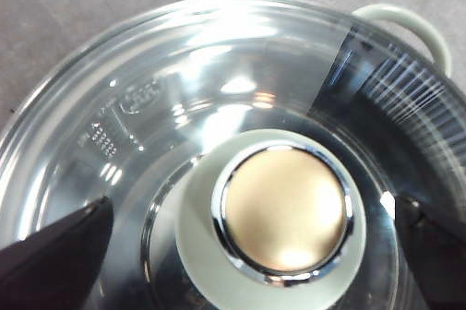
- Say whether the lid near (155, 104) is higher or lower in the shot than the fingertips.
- higher
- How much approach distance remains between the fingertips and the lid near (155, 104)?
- 10 cm
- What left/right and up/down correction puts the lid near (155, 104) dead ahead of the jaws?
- left by 5 cm and up by 0 cm
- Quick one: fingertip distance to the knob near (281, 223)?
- 1 cm
